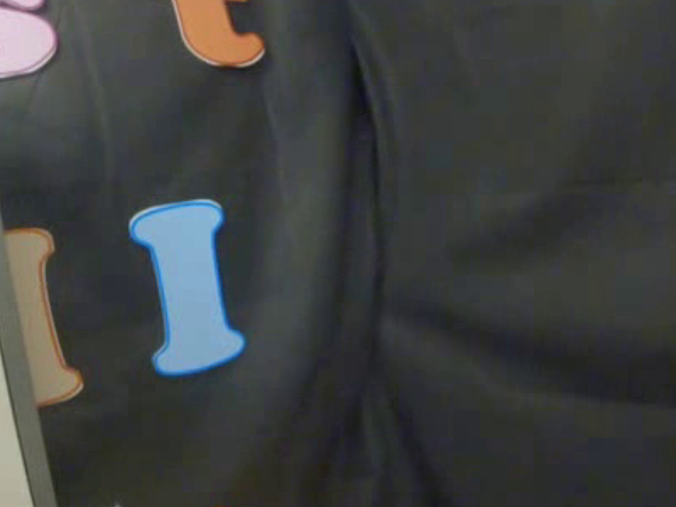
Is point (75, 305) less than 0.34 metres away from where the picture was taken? No.
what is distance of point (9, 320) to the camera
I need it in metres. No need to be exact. Roughly 0.30 metres.
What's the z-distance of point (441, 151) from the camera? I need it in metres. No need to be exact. Roughly 0.86 metres.
